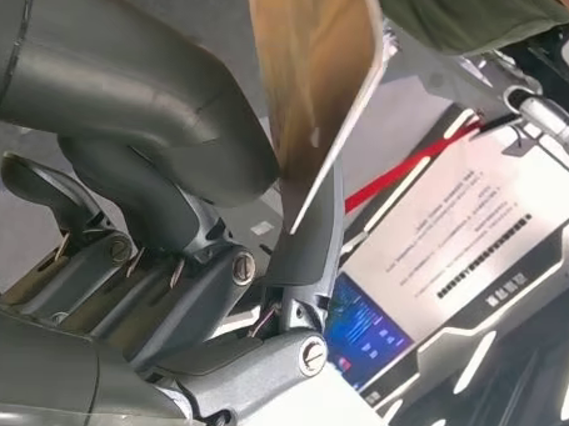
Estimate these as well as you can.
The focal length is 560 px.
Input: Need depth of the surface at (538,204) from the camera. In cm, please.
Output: It's 573.2 centimetres away.
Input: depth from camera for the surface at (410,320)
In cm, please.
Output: Roughly 559.3 centimetres from the viewpoint.
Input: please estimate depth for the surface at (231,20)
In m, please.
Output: Maybe 2.403 metres.
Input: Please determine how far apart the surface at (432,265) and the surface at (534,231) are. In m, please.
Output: That's roughly 1.077 metres.
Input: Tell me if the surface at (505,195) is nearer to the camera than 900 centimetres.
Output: Yes.
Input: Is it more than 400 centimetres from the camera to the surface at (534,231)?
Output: Yes.
